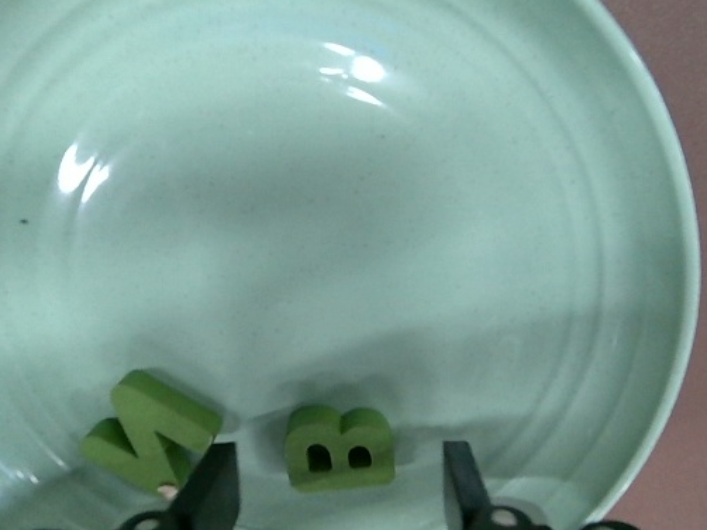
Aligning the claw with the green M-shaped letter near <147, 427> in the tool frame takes 0.054 meters to the left and 0.015 meters up.
